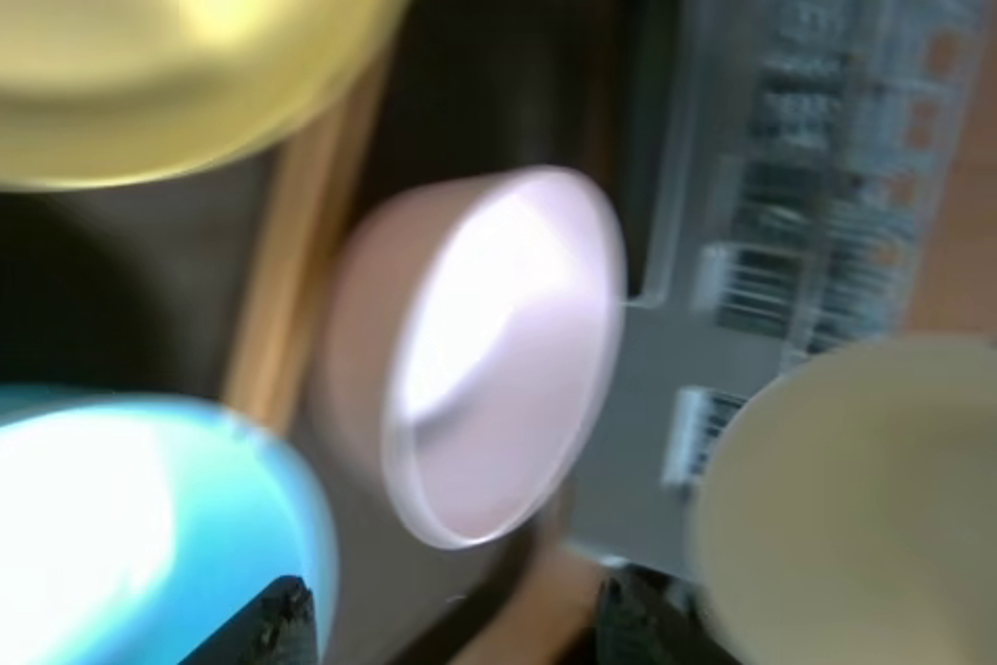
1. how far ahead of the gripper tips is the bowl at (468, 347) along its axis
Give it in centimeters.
Looks like 16.9 cm.
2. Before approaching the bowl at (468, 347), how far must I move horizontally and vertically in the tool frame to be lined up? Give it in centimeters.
The gripper should go 0.7 cm right and 3.5 cm down.
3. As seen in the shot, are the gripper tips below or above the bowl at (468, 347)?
The gripper tips appear below the bowl at (468, 347) in the shot.
